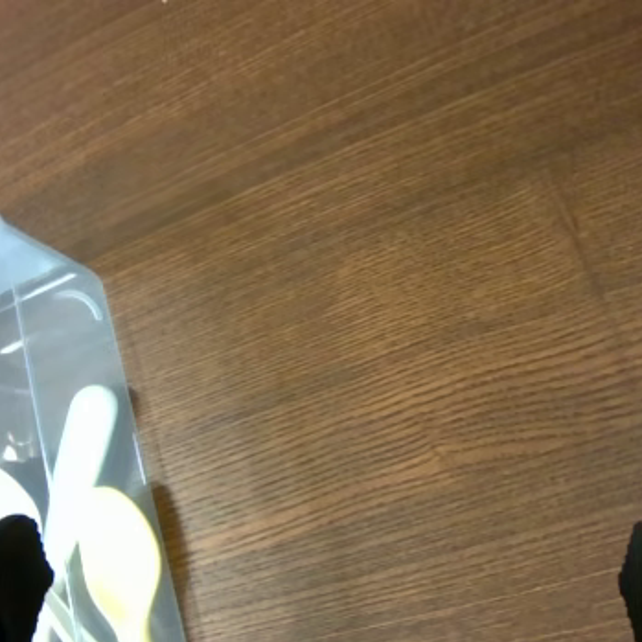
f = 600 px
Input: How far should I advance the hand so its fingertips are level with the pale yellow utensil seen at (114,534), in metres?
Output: The pale yellow utensil seen at (114,534): 0.108 metres.
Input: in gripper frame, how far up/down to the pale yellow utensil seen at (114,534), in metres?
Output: Shift 0.101 metres down.
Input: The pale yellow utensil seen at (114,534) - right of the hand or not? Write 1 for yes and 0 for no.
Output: 0
